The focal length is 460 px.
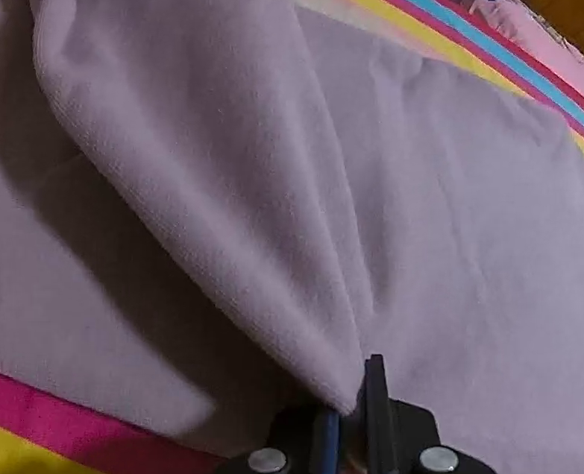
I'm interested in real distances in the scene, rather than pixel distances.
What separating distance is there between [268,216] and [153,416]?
0.061m

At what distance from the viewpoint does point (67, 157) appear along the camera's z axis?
0.438 ft

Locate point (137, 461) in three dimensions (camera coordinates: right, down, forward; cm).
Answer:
(-4.1, 5.6, 10.3)

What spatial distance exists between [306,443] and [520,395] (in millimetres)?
117

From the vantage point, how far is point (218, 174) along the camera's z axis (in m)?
0.129

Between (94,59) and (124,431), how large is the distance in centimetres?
12.3

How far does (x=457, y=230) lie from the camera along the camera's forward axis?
7.76 inches

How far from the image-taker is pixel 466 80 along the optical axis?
276mm

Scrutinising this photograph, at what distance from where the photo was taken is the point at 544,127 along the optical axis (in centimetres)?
29.1

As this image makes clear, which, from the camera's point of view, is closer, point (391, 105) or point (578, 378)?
point (578, 378)

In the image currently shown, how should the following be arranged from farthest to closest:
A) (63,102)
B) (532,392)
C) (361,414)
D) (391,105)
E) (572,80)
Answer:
(572,80) → (391,105) → (532,392) → (63,102) → (361,414)

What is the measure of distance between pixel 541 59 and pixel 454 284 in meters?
0.978

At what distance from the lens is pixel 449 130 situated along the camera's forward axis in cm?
24.0

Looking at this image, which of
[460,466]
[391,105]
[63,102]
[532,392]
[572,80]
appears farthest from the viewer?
[572,80]

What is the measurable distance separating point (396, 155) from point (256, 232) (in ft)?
0.347

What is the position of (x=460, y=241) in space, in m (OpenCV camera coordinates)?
(0.074, 0.001, 0.194)

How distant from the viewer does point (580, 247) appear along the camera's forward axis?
23.9cm

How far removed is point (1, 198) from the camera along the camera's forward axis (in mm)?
119

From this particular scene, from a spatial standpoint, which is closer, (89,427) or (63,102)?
(89,427)

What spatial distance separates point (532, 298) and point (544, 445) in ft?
0.238

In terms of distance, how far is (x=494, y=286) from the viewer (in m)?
0.188

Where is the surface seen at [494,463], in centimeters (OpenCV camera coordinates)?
(6.9, 8.0, 13.6)
